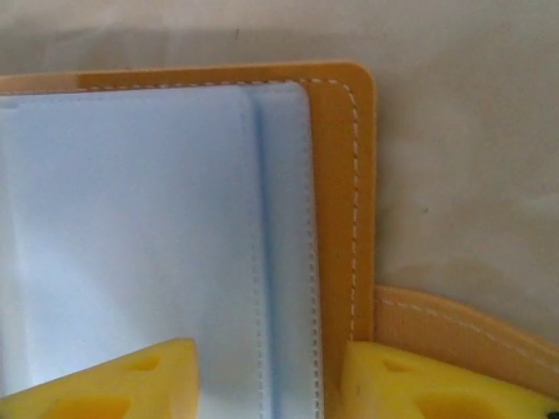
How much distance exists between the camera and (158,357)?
8.3 cm

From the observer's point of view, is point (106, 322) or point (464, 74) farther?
point (106, 322)

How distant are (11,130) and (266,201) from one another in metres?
0.063

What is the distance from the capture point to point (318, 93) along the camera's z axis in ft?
0.275

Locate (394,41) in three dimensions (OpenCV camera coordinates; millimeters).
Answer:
(20, -29, 82)

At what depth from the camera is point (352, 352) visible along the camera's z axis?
0.089 metres

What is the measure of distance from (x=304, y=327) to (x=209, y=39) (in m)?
0.059

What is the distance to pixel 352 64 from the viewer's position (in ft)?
0.271

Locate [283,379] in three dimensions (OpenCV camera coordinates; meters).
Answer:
(0.001, 0.032, 0.096)

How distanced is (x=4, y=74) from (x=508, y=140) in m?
0.121

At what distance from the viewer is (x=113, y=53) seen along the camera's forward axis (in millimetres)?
108

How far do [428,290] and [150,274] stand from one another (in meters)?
0.054

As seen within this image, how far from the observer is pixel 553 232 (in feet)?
0.257

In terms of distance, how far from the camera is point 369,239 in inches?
3.46

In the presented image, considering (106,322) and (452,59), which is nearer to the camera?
(452,59)

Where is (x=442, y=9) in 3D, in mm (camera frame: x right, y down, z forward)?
(27, -33, 78)

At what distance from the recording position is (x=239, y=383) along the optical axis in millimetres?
97

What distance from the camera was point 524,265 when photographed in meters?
0.081

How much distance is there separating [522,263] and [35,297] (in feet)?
0.346

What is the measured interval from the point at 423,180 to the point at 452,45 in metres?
0.023
